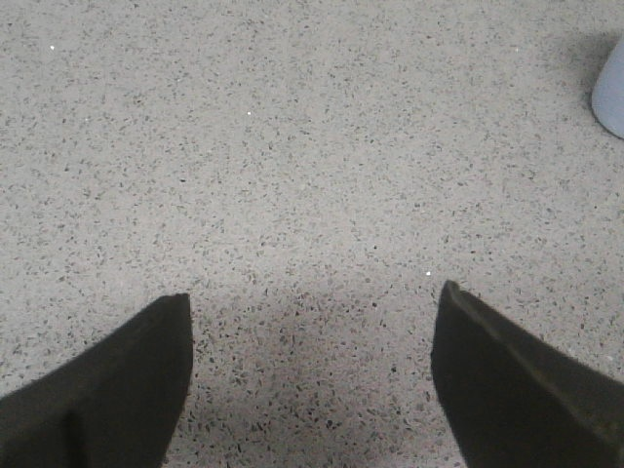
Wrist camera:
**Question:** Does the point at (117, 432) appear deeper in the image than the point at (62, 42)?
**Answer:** Nope.

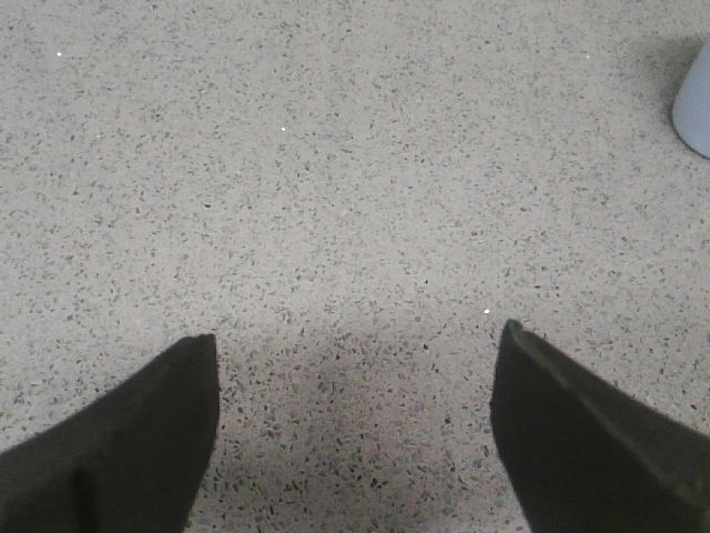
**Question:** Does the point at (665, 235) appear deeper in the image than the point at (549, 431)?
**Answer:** Yep.

